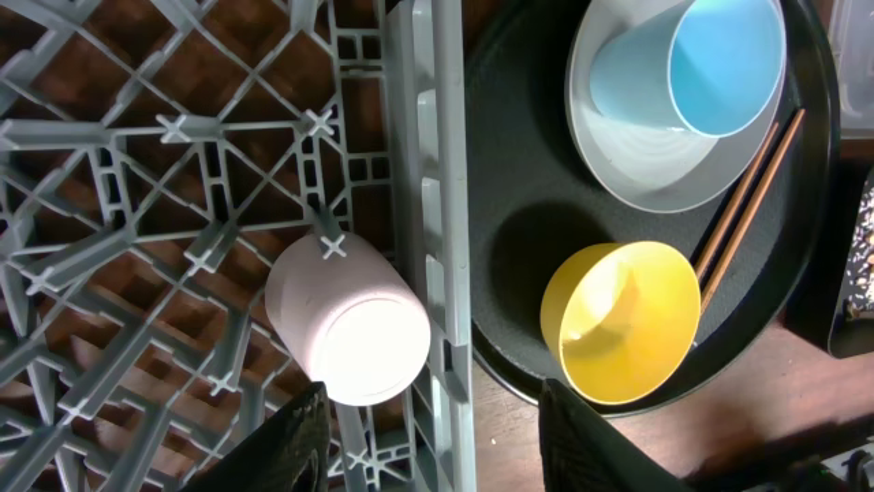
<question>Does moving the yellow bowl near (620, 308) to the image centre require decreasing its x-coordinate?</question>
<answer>yes</answer>
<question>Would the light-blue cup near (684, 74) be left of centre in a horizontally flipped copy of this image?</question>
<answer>yes</answer>
